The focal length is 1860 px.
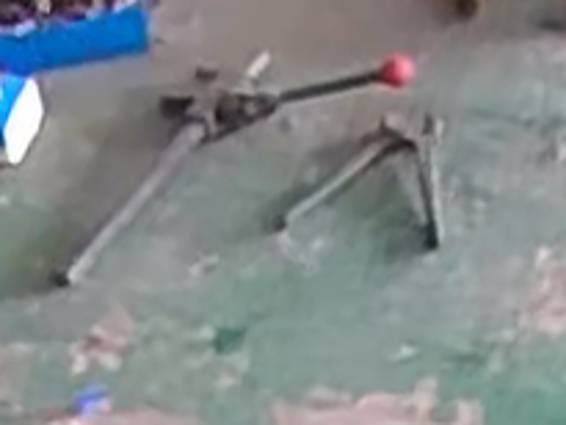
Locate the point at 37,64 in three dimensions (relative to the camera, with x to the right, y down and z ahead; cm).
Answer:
(-25.8, -15.6, 200.0)

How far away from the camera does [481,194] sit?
69.29 inches

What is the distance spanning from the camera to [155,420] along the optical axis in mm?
1552

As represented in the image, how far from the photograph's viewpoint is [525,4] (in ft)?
6.682

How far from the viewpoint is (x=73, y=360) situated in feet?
5.340

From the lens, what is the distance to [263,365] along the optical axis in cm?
159.9

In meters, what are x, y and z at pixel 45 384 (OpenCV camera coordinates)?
(-0.201, 0.147, 1.610)

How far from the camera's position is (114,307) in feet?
5.445

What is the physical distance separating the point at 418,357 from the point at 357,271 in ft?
0.449

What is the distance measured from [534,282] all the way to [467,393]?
0.176 meters

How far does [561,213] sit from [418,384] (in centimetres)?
27.4

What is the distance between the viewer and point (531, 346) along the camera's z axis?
160.1 cm

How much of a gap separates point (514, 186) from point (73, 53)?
0.525 m

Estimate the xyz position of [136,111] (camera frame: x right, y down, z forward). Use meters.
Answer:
(-0.144, -0.100, 1.870)

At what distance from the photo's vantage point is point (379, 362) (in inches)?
61.83

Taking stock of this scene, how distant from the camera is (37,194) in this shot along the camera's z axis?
1.867 metres
